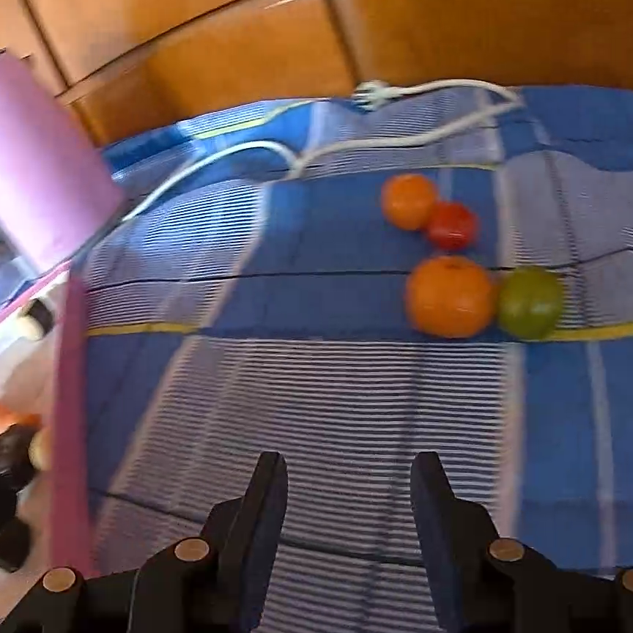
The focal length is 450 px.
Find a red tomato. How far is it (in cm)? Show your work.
Pixel: (453, 223)
Edges: (427, 220), (476, 232)
Size in the image = √((476 − 427)² + (232 − 220)²) = 50 px
Actual size ≈ 2.8 cm
Depth = focal length × actual size ÷ size in the image = 450 × 2.8 ÷ 50 = 25.2 cm
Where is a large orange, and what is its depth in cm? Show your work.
Pixel: (449, 290)
Edges: (406, 296), (494, 296)
Size in the image = 494 − 406 = 88 px
Actual size ≈ 4.0 cm
Depth = focal length × actual size ÷ size in the image = 450 × 4.0 ÷ 88 = 20.5 cm
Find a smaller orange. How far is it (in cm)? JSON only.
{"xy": [408, 194], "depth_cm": 25.5}
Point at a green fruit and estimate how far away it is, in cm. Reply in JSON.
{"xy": [530, 306], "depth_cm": 18.0}
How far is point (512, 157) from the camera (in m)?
0.281
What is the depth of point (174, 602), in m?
0.061
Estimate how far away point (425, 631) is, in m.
0.121
